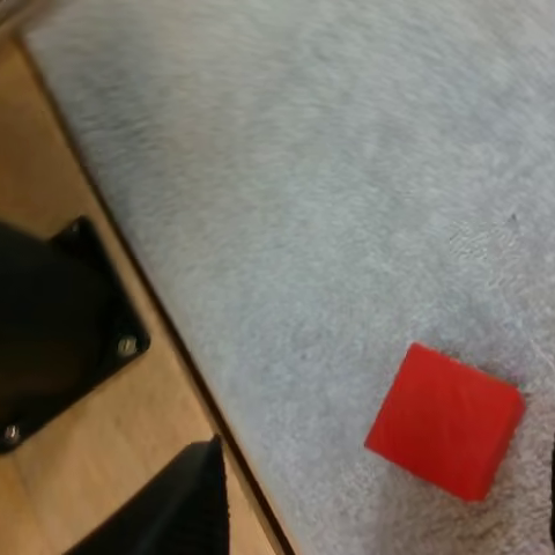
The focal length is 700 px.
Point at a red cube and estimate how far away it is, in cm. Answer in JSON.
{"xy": [443, 421], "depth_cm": 22.5}
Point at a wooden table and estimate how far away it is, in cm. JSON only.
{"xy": [15, 150], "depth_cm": 36.2}
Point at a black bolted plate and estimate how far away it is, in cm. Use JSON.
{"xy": [110, 315], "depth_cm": 31.5}
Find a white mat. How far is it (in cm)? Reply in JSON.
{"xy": [349, 174], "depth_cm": 30.0}
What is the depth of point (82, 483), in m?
0.305
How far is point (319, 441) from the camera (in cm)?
27.6
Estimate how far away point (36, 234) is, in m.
0.345
